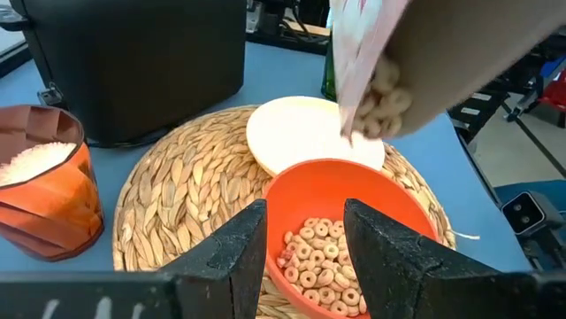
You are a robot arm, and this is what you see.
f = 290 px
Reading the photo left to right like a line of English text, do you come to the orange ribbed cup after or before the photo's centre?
before
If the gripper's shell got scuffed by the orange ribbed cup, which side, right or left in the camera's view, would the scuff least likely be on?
right
